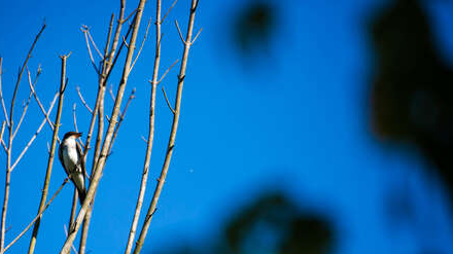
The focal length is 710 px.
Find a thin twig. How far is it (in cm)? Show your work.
Location: (35, 134)
Opposite edges: (11, 170), (57, 94)
Apparent size = sqrt((57 - 11)^2 + (170 - 94)^2) = 89 px
True size: about 25.0 cm
Distance = focal length * true size / apparent size = 710 * 25.0 / 89 = 199.4 cm
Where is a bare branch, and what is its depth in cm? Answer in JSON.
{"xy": [46, 179], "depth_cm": 190.9}
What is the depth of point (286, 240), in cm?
137.6
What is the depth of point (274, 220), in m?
1.380
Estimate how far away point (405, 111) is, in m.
1.381
